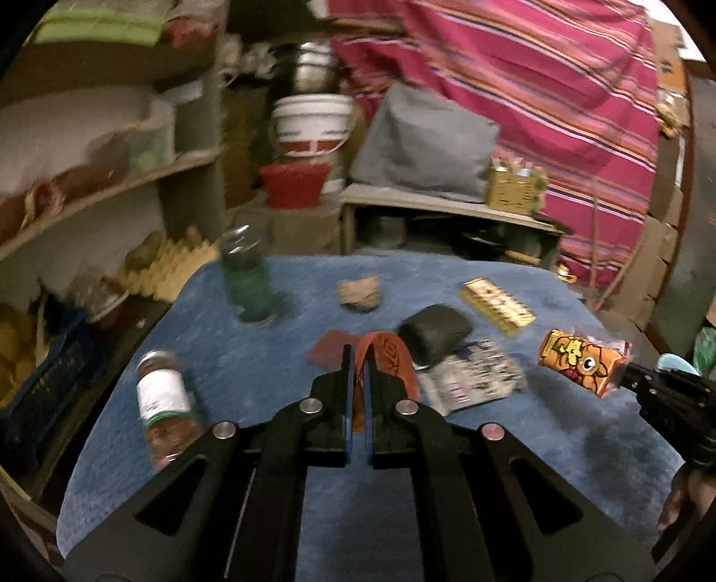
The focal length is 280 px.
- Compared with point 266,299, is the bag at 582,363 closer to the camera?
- Yes
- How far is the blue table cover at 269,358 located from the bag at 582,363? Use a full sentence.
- Between the blue table cover at 269,358 and the bag at 582,363, the distance is 12.5 in.
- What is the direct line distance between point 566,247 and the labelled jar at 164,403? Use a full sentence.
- Point 566,247 and the labelled jar at 164,403 are 63.3 in apart.
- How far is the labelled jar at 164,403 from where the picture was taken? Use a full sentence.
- The camera sees the labelled jar at 164,403 at a depth of 6.8 in.
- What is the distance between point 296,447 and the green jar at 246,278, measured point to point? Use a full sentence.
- Between point 296,447 and the green jar at 246,278, the distance is 10.2 in.
